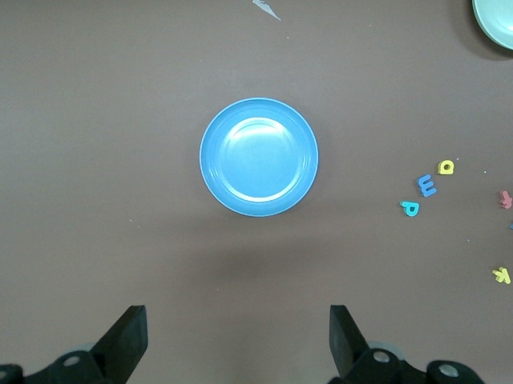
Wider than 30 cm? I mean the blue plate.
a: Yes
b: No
b

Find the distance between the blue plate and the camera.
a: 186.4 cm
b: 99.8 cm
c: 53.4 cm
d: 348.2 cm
c

